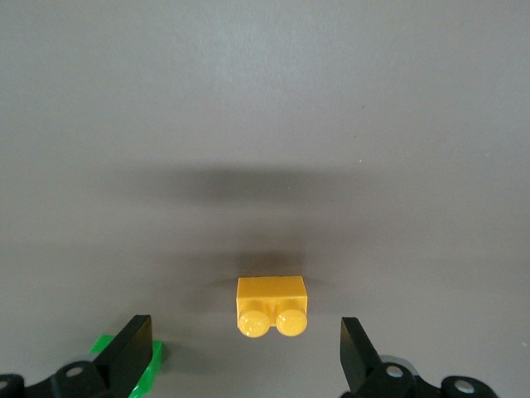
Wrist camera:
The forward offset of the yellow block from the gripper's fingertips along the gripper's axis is 11.1 cm.
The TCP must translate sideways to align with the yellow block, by 1.2 cm to the right.
